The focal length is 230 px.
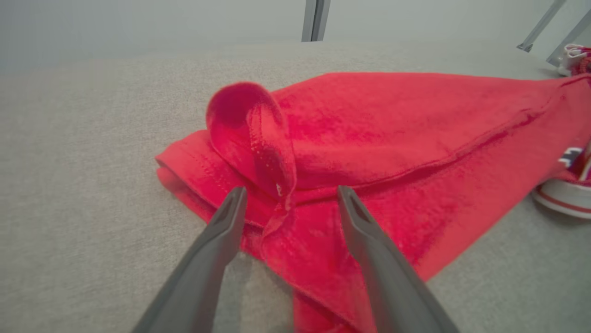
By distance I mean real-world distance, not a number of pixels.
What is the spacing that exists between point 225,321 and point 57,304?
7.9cm

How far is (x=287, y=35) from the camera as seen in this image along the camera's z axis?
58.4 cm

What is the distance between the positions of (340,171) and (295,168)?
0.076 feet

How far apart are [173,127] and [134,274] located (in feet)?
0.36

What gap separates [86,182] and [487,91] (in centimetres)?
26.4

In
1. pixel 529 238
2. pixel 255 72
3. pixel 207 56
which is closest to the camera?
pixel 529 238

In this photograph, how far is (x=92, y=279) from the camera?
10.7cm

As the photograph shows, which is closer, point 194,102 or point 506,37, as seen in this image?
point 194,102

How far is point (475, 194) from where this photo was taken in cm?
12.9

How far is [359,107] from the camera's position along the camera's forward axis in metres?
0.13

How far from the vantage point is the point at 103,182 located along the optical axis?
5.48 inches

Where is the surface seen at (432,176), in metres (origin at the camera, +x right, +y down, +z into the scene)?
(0.082, 0.000, 0.135)

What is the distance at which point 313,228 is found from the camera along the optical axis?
11.8 cm

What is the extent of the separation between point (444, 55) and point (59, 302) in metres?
0.48

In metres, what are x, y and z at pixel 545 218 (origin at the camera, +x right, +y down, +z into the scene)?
(0.187, 0.031, 0.161)

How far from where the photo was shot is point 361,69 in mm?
266

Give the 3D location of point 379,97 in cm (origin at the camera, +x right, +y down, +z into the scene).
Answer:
(4.8, -4.5, 13.0)

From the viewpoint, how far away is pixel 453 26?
2.423 feet

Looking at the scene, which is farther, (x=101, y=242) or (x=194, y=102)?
(x=194, y=102)

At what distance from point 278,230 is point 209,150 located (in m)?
0.06

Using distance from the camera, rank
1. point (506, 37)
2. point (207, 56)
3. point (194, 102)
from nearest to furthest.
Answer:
point (194, 102) → point (207, 56) → point (506, 37)

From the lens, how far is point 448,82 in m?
0.14
